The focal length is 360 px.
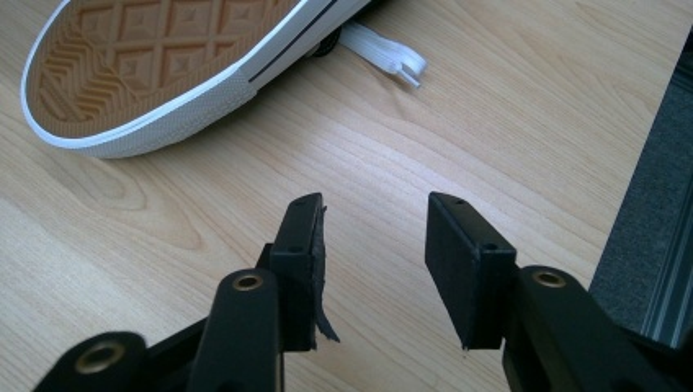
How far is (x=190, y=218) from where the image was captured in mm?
180

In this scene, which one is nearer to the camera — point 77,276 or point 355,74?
point 77,276

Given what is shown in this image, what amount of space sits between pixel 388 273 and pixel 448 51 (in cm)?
15.0

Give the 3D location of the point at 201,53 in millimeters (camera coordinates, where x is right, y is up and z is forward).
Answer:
(-62, 61, 151)

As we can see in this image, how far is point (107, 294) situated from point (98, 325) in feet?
0.04

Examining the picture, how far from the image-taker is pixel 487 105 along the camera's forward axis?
0.22m

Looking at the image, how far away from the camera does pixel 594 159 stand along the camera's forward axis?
0.21 meters

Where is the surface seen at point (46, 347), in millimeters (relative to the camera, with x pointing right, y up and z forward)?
(-132, -67, 155)

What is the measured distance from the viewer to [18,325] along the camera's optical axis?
15.7 centimetres

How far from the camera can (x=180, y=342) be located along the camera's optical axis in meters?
0.06

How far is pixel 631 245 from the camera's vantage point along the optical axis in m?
0.89

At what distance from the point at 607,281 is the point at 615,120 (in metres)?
0.83

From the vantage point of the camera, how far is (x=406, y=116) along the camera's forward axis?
0.21 m

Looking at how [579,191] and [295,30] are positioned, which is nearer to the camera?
[295,30]

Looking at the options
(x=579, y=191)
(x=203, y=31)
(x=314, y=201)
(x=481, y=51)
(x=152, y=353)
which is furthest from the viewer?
(x=481, y=51)

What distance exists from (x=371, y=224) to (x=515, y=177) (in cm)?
9.0

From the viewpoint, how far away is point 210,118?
0.536 ft
